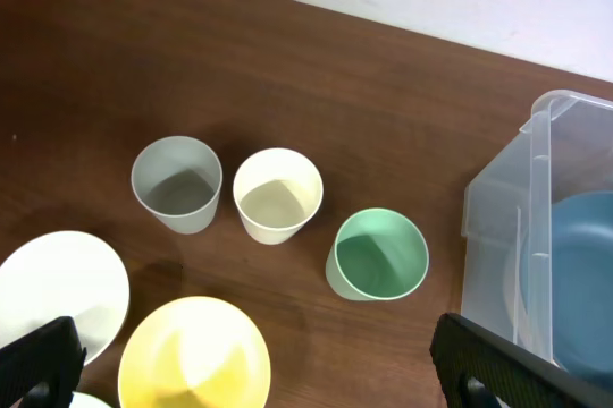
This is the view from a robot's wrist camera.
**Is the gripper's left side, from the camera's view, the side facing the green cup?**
No.

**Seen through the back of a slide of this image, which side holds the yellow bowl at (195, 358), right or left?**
Right.

